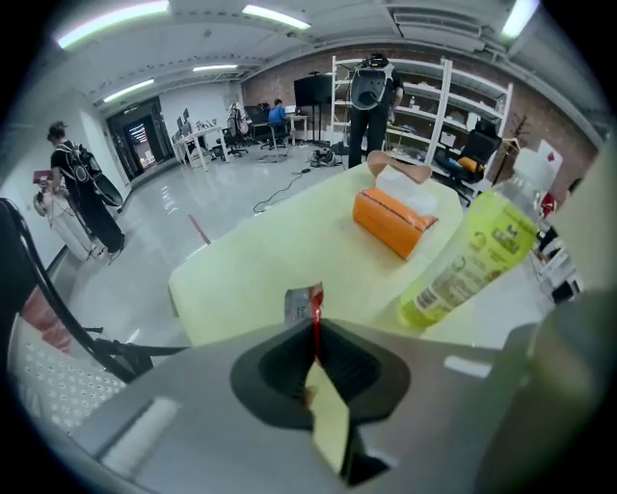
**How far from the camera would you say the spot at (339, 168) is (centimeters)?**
189 cm.

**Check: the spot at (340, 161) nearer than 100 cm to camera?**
No.

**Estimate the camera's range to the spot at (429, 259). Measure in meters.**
0.25 m.

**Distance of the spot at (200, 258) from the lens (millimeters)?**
243 mm.

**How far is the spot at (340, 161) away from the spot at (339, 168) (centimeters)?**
39 cm.

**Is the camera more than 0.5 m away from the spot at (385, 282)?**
No.

